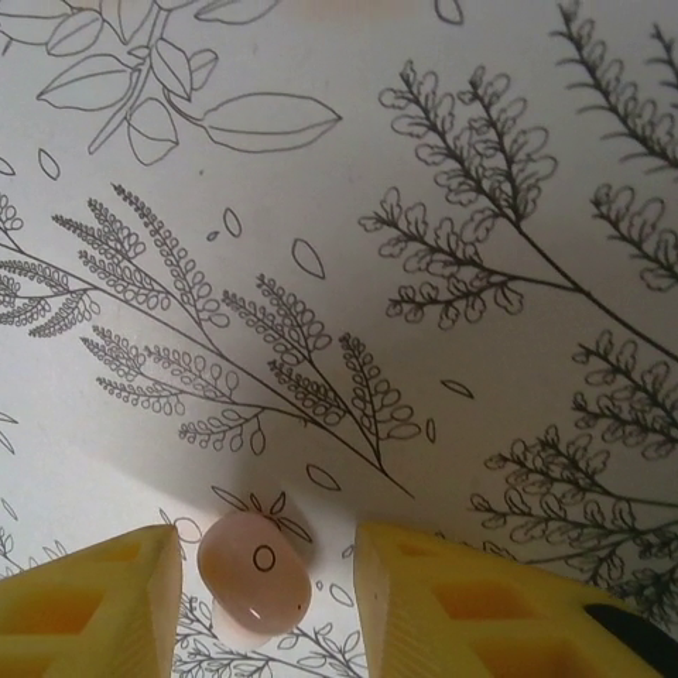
How far is the loose pink oval earbud laterally from where the fingertips are?
Roughly 0.002 meters left for the loose pink oval earbud.
